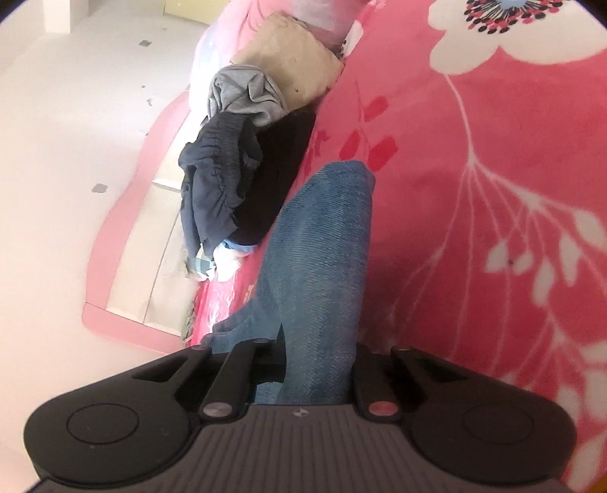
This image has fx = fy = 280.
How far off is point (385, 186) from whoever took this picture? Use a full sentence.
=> In camera coordinates, point (385, 186) has a depth of 24.2 cm.
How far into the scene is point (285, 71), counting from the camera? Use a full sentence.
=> Measured from the camera, point (285, 71) is 51.4 cm away.
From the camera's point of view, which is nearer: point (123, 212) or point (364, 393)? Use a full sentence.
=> Out of point (123, 212) and point (364, 393), closest to the camera is point (364, 393).
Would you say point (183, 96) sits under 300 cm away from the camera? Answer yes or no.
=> Yes
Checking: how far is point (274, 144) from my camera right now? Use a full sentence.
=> The camera is separated from point (274, 144) by 53.3 cm.
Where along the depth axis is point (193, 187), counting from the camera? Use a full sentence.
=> The distance from the camera to point (193, 187) is 54.0 cm.
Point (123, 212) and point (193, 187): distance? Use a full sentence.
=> Between point (123, 212) and point (193, 187), the distance is 89.7 cm.
